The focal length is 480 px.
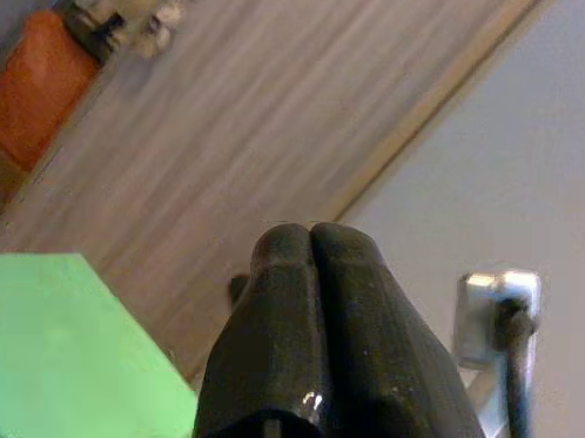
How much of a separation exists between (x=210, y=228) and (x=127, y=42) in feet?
1.233

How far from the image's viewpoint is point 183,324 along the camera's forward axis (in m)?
0.932

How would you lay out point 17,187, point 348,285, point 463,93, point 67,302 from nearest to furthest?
point 348,285 < point 67,302 < point 463,93 < point 17,187

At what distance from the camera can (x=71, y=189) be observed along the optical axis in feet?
2.980

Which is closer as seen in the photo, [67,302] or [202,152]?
[67,302]

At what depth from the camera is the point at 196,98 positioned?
0.852 metres

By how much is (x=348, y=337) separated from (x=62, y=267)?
54.2 cm

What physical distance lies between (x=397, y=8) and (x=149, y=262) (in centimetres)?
63.5

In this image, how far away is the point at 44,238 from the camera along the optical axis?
93.4 cm

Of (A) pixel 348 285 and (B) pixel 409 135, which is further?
(B) pixel 409 135

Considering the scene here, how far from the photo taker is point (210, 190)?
87.8 cm

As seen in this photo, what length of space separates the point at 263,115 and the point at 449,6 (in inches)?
13.61

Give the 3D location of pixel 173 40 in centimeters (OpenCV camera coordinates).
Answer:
(-21.5, -32.1, 83.5)

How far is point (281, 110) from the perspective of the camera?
0.832 meters

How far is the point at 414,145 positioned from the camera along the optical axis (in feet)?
2.482

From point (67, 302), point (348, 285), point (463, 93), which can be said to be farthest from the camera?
point (463, 93)

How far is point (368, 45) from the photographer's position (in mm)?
773

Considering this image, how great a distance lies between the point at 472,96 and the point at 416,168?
5.30 inches

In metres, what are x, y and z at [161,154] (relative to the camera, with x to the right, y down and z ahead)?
(-0.245, -0.121, 0.876)

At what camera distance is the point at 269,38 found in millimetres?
807

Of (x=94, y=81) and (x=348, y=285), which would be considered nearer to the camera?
(x=348, y=285)

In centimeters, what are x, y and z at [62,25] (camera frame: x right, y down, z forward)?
(-47.2, -39.9, 93.9)

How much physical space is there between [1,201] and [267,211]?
0.590m
